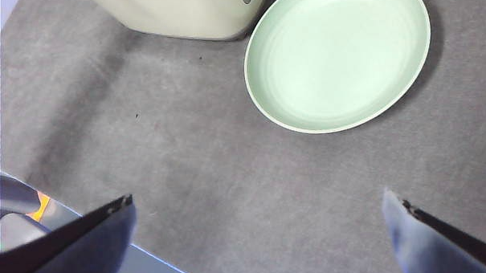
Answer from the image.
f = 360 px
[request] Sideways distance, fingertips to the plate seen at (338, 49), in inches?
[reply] Maybe 3.2 inches right.
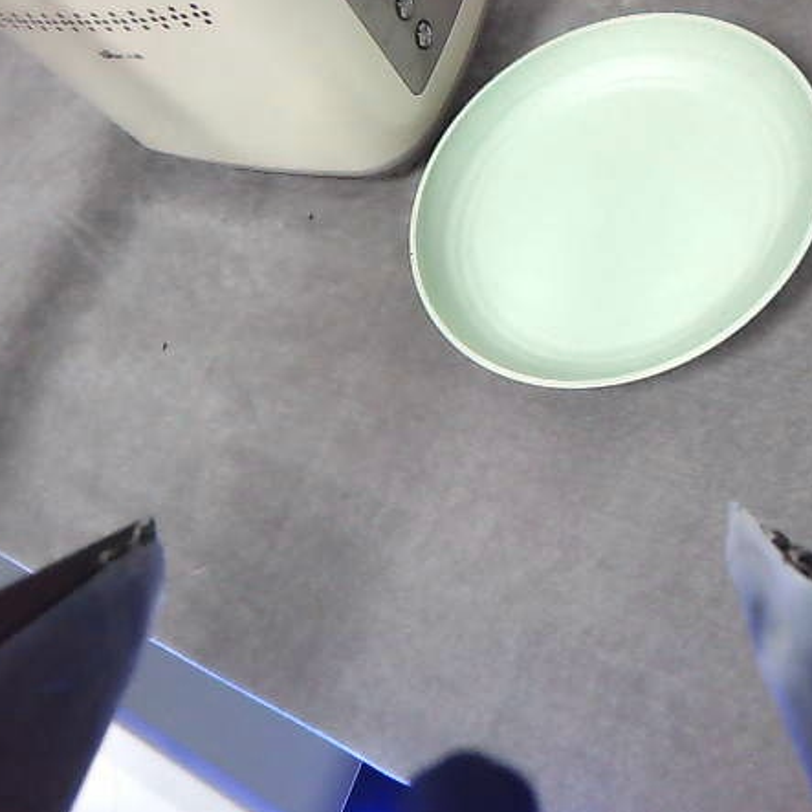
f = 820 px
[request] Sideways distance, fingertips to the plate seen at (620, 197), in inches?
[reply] Maybe 3.1 inches right.
